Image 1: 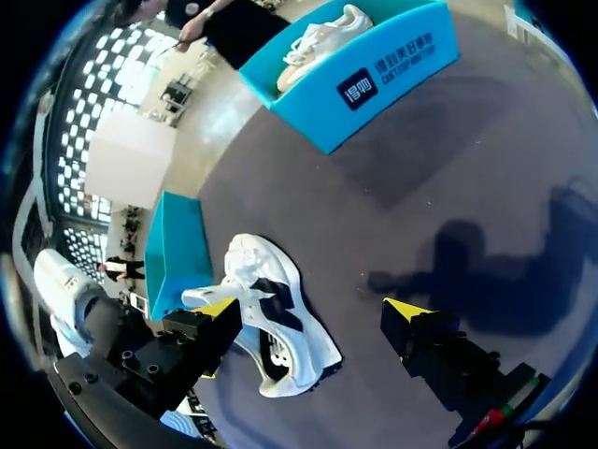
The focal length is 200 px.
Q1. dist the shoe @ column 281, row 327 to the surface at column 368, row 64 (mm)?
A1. 370 mm

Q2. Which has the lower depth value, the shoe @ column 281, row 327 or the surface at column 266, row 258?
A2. the shoe @ column 281, row 327

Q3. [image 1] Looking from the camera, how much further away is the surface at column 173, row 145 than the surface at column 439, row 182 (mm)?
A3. 4148 mm

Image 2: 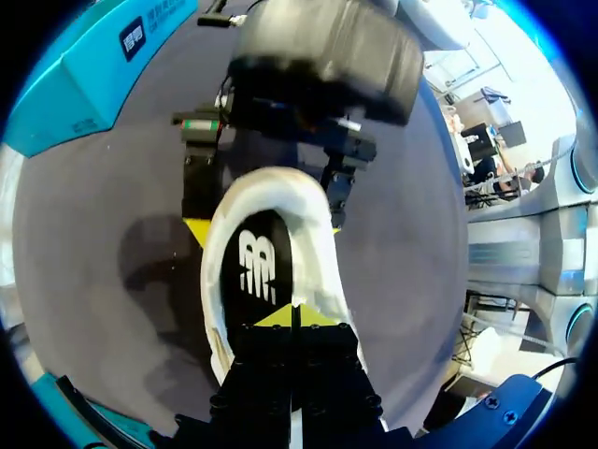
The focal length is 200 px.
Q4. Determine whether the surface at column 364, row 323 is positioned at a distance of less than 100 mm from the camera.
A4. no

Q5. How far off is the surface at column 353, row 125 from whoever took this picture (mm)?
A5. 106 mm

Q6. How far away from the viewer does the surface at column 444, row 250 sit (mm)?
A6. 283 mm

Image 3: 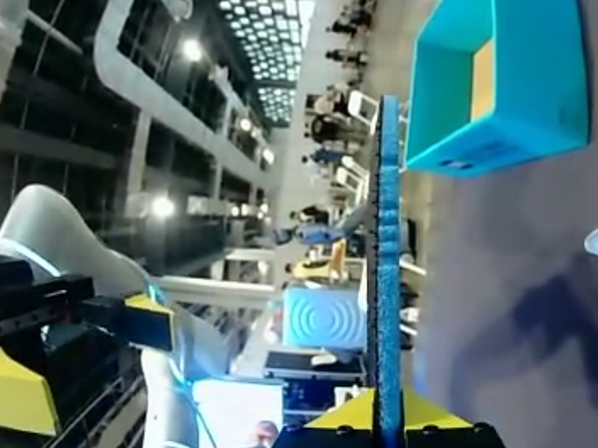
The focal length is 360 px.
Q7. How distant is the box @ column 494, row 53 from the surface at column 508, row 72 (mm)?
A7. 26 mm

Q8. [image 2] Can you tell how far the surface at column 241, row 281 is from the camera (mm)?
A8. 139 mm

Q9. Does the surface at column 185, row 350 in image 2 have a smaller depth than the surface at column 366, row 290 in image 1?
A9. yes

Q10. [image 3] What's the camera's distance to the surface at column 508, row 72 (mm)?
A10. 308 mm

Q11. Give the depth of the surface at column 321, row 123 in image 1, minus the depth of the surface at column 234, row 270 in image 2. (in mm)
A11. 117 mm

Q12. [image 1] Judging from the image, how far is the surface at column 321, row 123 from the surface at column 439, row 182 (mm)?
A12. 184 mm

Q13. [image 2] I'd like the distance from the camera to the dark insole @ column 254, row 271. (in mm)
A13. 144 mm

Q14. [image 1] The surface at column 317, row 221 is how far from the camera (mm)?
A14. 313 mm

